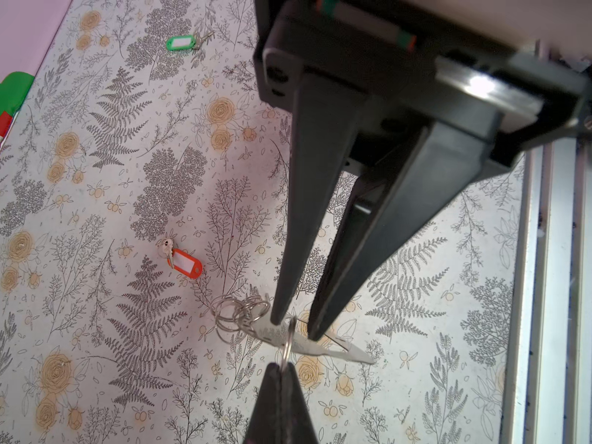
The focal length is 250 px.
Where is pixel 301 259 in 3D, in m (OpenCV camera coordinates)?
(0.002, 0.013, 0.087)

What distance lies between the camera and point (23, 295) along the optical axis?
0.992 feet

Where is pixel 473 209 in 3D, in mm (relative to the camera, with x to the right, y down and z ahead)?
(193, -12, 284)

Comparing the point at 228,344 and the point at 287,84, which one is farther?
the point at 228,344

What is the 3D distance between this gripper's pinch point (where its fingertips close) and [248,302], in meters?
0.20

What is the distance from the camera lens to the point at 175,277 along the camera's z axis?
0.29 m

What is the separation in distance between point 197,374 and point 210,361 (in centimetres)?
1.9

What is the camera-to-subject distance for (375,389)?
247 millimetres

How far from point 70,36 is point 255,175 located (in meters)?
0.41

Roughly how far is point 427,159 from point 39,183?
493 millimetres

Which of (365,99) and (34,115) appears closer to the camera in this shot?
(365,99)

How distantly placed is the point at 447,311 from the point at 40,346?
47.8cm

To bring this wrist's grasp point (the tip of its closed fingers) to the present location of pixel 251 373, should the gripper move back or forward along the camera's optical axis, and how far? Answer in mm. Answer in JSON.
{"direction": "forward", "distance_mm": 167}

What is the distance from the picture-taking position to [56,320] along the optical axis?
29.0 centimetres

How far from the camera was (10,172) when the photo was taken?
0.35m

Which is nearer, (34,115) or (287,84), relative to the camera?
(287,84)

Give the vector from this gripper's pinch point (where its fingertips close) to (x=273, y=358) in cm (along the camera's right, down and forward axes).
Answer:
(-1.9, 8.3, 16.9)

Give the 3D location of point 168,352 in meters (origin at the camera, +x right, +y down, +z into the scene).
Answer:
(-0.146, 0.140, 0.271)

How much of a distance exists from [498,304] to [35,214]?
1.920ft

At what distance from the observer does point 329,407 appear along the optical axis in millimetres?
246

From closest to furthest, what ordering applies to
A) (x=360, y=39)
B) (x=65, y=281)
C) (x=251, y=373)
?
(x=360, y=39) → (x=251, y=373) → (x=65, y=281)

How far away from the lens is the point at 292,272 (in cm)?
8.9

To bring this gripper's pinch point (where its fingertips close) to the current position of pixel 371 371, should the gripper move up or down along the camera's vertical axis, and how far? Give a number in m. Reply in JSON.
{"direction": "down", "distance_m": 0.087}

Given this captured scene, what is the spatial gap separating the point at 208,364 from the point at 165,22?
0.47 m

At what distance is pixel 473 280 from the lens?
266 mm

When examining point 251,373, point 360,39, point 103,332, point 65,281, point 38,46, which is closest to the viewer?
point 360,39

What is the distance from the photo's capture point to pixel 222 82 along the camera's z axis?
0.35 meters
